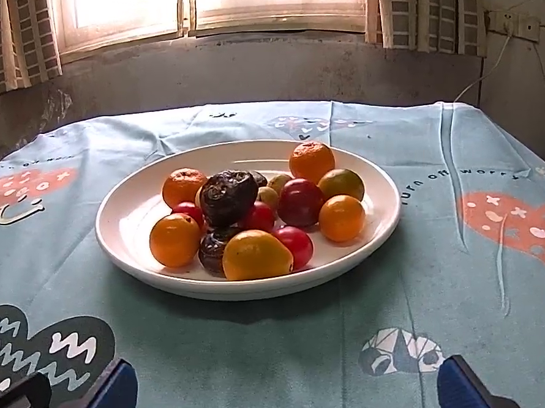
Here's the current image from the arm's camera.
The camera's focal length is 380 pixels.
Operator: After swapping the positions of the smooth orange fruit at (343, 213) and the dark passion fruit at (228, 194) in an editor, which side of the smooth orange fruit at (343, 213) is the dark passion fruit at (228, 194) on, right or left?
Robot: right
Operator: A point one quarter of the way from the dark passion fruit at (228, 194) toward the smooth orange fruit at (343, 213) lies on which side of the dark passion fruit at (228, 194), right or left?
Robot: right
